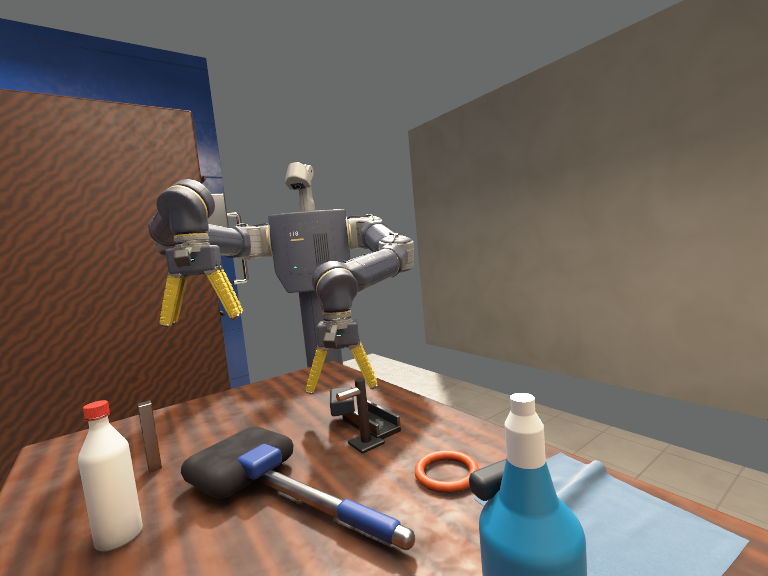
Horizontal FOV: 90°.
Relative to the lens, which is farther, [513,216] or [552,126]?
[513,216]

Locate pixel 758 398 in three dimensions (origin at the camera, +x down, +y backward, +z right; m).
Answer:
(0.652, -2.260, 2.208)

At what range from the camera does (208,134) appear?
2637 mm

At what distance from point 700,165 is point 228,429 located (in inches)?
114.34

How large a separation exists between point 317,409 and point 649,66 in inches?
116.79

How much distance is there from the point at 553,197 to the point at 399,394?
269.8 cm

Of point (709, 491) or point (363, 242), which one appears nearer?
point (363, 242)

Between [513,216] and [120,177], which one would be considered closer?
[120,177]

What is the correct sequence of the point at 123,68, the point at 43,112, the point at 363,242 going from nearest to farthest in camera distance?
the point at 363,242
the point at 43,112
the point at 123,68

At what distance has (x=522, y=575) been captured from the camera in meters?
0.247

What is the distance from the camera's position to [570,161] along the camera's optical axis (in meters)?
2.953

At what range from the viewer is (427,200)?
428.6 centimetres

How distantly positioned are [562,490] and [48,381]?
1.931m

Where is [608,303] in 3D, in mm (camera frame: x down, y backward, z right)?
(116, -2871, 1682)

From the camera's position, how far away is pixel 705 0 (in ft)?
7.243

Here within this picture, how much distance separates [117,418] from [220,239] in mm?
1114

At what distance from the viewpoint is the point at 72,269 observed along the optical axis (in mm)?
1606

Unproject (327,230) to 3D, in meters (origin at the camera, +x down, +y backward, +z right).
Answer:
(-0.222, -1.479, -0.218)

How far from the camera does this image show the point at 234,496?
622 millimetres

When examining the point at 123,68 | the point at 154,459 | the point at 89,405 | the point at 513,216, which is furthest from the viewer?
the point at 513,216

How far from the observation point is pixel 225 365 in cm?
197.7

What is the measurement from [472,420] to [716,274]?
2423mm

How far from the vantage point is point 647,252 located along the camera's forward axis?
2.618 meters
